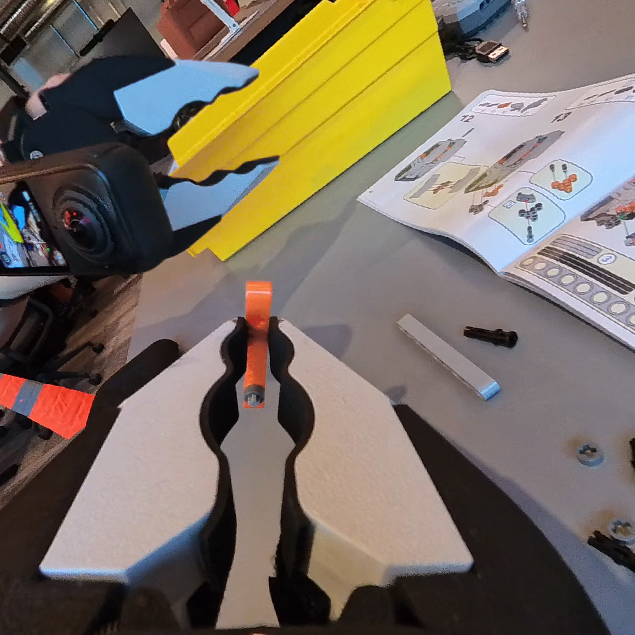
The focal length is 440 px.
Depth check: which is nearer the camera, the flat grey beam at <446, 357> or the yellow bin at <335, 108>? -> the flat grey beam
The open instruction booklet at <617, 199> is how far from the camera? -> 22.4 cm
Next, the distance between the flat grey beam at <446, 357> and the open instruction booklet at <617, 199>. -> 10.4 cm
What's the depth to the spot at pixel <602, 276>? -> 19.7 cm
